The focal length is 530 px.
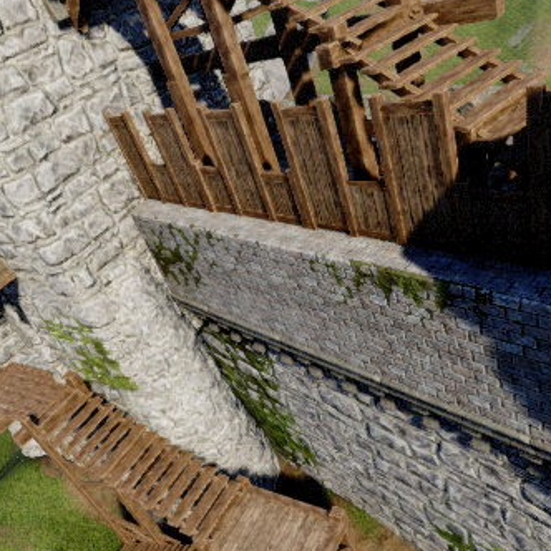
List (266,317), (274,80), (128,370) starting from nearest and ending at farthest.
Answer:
(266,317), (128,370), (274,80)

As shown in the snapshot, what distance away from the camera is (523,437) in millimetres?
7436

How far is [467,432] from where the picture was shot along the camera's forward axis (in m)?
8.64

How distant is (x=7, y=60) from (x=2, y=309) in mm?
8716

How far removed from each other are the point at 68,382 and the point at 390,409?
9.44 meters

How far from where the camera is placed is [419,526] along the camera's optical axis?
42.7ft

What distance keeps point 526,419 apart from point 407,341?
2.00 metres

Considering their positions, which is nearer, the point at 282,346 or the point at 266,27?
the point at 282,346

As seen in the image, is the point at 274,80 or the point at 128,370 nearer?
the point at 128,370

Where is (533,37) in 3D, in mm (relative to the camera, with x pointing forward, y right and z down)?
(53433, 25079, -22816)

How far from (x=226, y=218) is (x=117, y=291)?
376 cm

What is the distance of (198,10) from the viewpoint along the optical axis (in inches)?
596

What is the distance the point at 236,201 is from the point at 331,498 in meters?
10.0

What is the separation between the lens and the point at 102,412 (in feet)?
48.4

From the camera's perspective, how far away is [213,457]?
14.8 metres

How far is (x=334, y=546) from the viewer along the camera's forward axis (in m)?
11.8

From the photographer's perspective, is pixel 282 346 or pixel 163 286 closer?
pixel 282 346

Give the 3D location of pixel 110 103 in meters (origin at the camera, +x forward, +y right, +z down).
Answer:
(12.86, -3.85, -3.94)

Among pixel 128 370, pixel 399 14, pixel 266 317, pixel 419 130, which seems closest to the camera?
pixel 419 130

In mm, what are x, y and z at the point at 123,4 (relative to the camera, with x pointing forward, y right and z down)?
(13122, -3555, -6291)

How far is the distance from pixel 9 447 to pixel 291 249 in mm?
21049

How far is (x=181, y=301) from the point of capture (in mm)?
14156

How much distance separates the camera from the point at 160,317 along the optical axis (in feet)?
43.9
